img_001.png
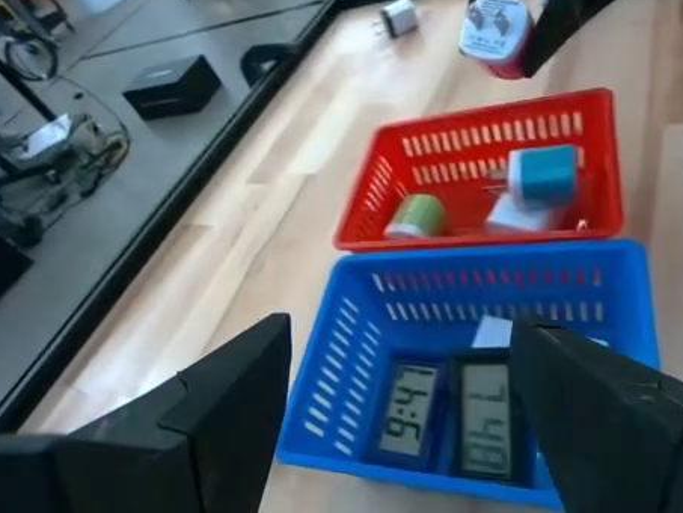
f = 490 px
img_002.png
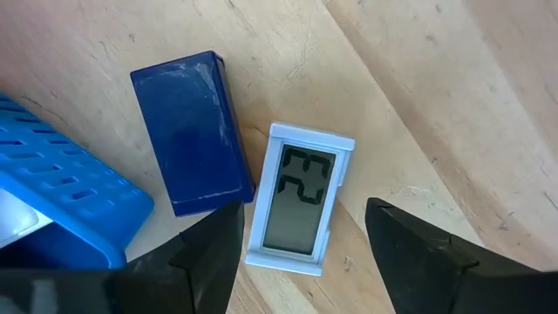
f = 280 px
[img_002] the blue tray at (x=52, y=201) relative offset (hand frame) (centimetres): 7.3 to the left, 1.9 up, 2.9 back
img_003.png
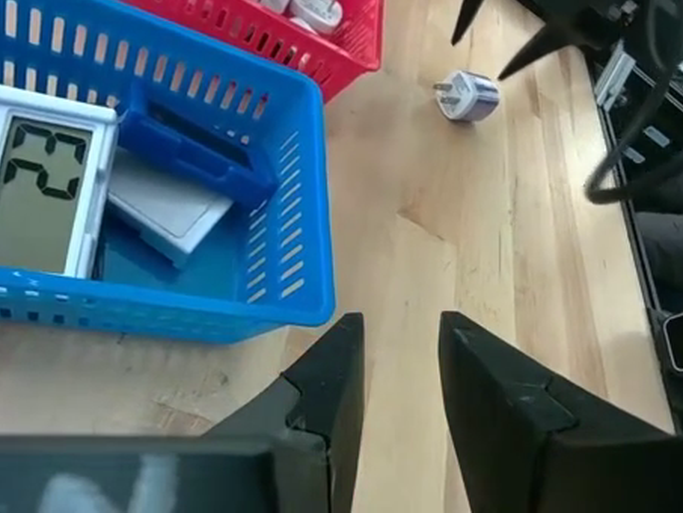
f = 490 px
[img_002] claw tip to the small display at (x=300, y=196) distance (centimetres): 1.2
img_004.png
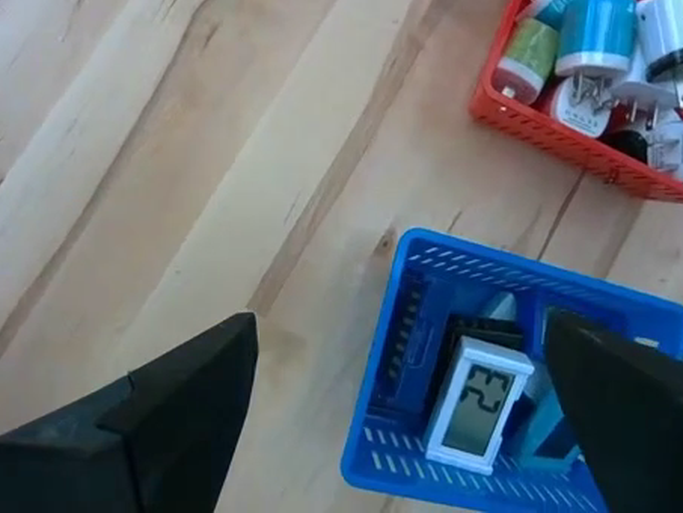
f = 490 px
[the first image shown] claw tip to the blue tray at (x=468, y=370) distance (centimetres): 14.3
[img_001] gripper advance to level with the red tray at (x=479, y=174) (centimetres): 24.1
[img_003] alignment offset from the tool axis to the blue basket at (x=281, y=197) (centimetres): 4.3 to the left, 0.6 up
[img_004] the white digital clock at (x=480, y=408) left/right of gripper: right
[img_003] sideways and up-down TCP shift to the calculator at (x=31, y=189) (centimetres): 10.9 to the left, 2.2 up
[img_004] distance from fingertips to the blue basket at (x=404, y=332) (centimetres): 11.5
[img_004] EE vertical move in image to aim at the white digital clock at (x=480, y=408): down
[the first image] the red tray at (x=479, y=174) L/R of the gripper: right
